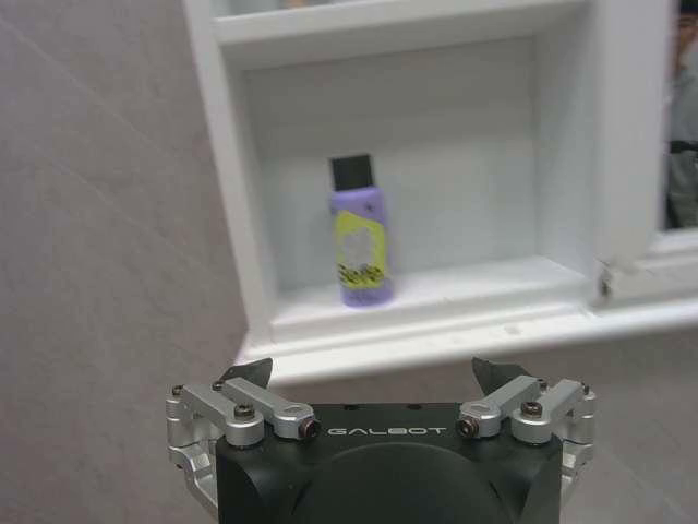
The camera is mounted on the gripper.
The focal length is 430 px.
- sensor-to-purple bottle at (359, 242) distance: 33.7 cm
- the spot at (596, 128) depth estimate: 31.0 cm
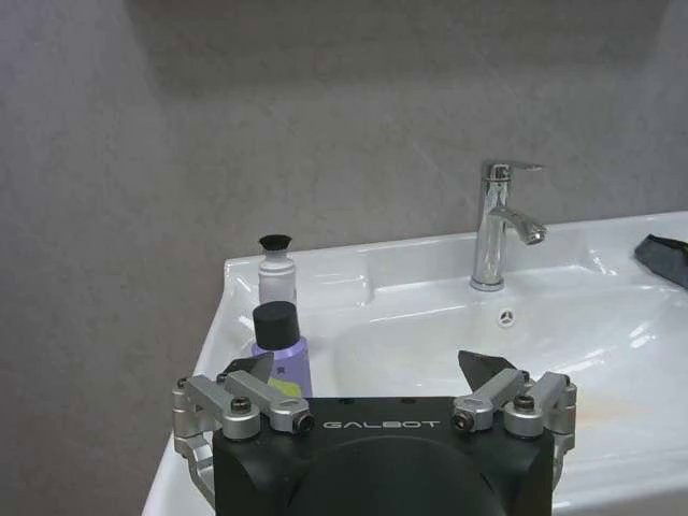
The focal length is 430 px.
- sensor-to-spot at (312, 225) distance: 65.6 cm
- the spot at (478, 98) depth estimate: 63.3 cm
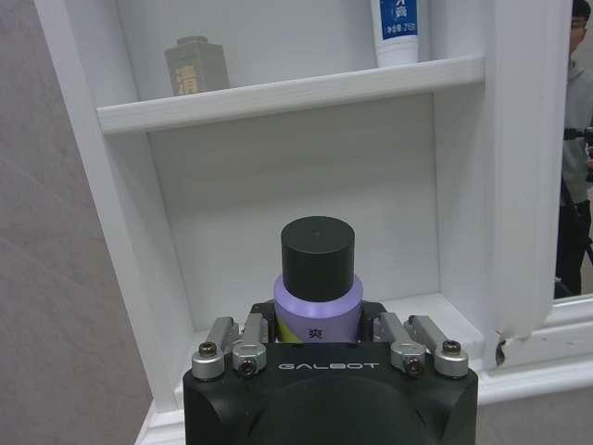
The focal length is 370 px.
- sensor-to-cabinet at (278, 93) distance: 24.4 cm
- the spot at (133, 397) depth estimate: 40.6 cm
